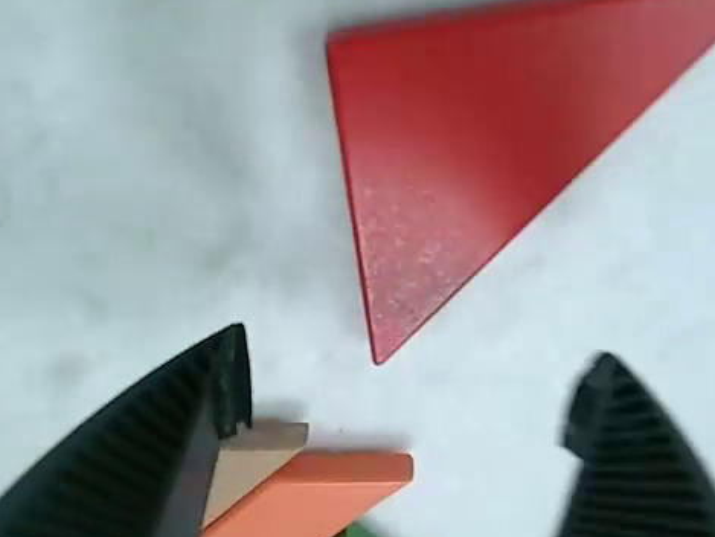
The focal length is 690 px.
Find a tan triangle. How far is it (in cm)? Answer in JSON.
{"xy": [250, 458], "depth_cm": 16.6}
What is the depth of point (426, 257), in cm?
13.9
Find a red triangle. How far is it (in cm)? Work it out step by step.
Pixel: (473, 112)
Edge pixels: (428, 17), (579, 173)
Apparent span = sqrt((579 - 428)^2 + (173 - 17)^2) = 217 px
Real span: about 4.0 cm
Distance from the camera = focal length * real span / apparent span = 690 * 4.0 / 217 = 12.7 cm
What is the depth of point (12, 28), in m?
0.12
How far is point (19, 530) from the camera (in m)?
0.09
